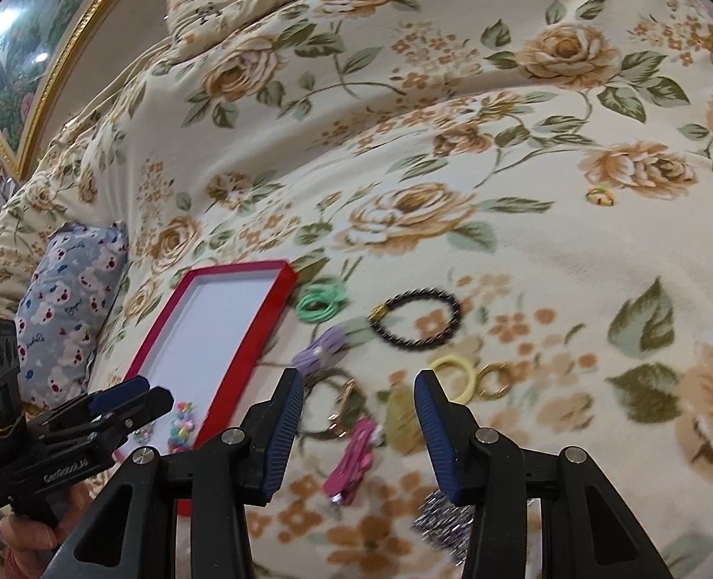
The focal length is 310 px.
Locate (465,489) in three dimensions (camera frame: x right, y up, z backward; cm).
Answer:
(2.7, -4.9, -6.2)

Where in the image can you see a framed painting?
[28, 53]

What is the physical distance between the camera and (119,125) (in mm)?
514

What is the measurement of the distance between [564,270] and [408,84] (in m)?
0.397

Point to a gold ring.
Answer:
(496, 379)

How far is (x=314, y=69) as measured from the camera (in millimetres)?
443

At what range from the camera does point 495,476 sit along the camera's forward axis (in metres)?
0.060

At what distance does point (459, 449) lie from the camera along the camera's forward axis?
2.87 inches

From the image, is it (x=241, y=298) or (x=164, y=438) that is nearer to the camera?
(x=164, y=438)

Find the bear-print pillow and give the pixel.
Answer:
(69, 297)

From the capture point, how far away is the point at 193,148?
53.1 cm

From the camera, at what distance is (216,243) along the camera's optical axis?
1.802 feet

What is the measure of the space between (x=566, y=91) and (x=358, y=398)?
520 mm

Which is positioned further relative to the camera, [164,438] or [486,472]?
[164,438]

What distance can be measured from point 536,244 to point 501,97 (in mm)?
318

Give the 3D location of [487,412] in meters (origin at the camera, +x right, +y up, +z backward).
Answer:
(0.078, -0.073, -0.165)

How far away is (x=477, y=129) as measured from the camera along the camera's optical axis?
1.208ft

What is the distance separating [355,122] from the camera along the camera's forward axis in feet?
1.580

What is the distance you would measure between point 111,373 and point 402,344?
0.584m

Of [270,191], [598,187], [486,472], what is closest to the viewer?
[486,472]

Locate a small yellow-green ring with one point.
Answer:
[600, 196]
